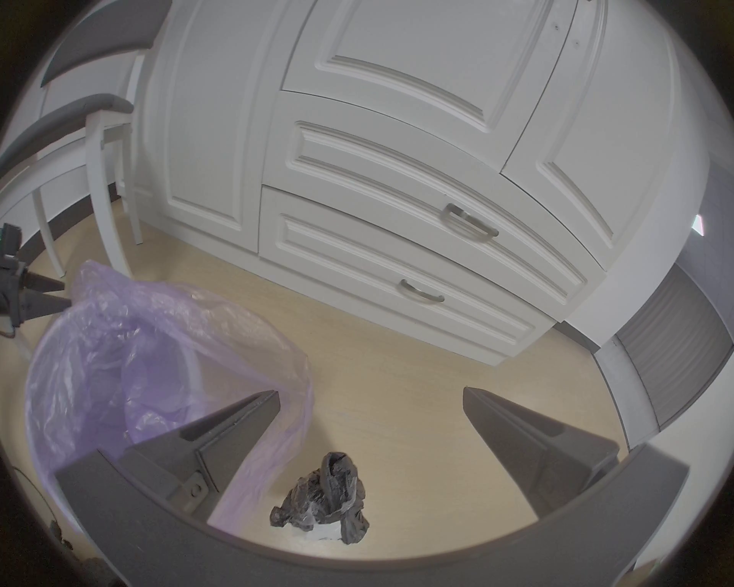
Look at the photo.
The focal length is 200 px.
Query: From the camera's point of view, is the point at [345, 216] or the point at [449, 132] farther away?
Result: The point at [345, 216] is deeper.
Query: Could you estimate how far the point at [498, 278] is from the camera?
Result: The depth is 371 millimeters.
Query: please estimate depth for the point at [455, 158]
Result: It's about 258 millimeters away.
